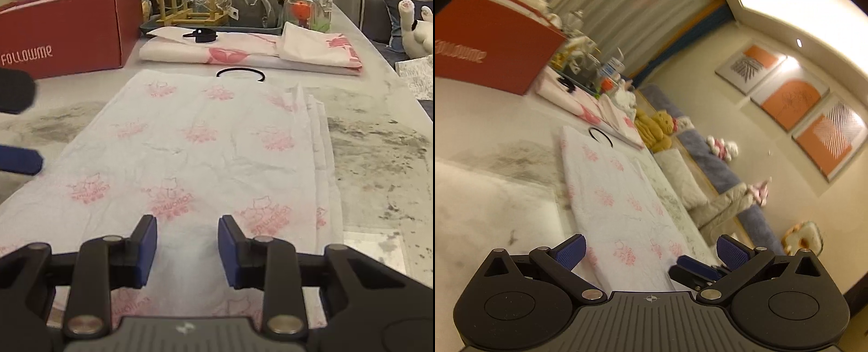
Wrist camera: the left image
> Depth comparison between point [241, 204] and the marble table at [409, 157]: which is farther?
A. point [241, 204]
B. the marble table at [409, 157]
B
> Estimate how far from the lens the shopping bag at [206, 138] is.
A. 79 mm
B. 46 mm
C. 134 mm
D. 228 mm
D
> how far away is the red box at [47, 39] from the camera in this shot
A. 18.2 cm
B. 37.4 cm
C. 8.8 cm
B
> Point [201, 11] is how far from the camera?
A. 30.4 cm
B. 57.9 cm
B
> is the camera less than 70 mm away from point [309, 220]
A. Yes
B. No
B
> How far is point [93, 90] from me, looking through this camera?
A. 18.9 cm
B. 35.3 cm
B
